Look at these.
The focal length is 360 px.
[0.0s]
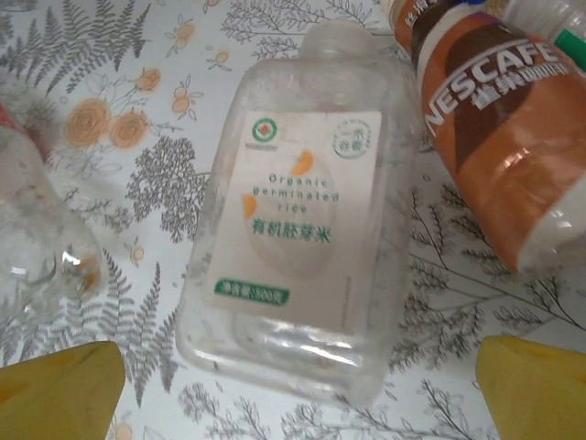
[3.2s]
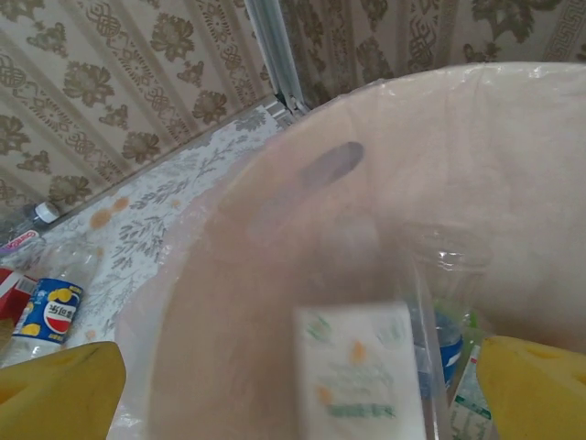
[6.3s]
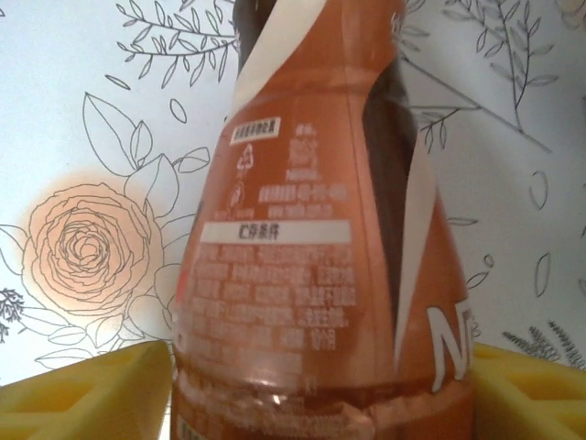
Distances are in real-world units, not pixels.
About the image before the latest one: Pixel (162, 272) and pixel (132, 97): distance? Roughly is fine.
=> About 20 inches.
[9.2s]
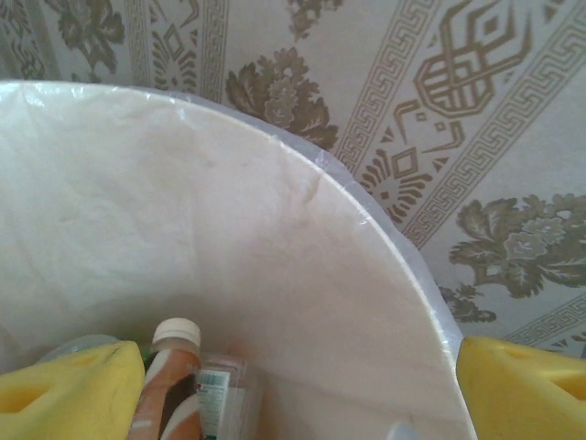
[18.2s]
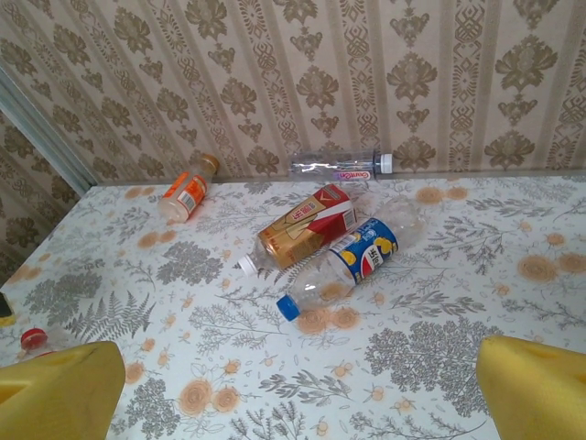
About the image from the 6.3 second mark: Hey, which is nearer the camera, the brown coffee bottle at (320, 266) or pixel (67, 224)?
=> The brown coffee bottle at (320, 266).
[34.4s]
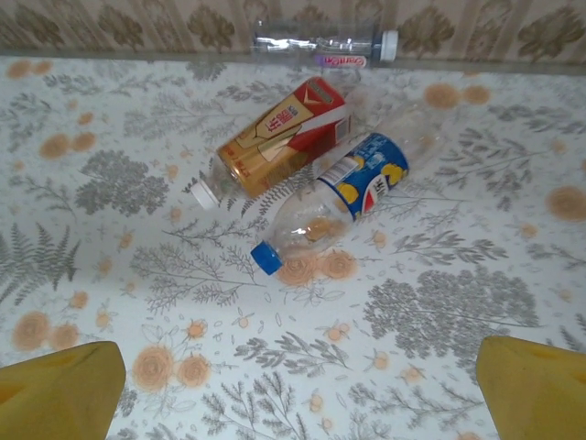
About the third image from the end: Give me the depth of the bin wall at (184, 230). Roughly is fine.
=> About 9 inches.
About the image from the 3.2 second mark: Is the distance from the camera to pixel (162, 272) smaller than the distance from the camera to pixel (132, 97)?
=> Yes.
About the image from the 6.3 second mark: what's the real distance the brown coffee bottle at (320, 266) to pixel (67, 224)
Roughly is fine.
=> About 3 inches.
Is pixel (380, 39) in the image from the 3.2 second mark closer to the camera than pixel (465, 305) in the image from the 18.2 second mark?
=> Yes.
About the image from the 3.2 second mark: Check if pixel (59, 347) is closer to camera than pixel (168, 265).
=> No.
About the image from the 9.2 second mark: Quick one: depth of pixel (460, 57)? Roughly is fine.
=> About 5 inches.
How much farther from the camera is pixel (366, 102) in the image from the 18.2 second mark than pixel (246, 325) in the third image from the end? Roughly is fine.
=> 11 inches.
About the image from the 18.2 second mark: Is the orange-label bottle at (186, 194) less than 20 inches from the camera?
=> No.
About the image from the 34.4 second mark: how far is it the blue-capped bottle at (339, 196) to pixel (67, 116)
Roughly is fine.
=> About 16 inches.
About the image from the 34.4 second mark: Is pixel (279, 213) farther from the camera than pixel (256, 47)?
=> No.
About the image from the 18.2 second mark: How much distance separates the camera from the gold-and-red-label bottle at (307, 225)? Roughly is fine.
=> About 20 inches.
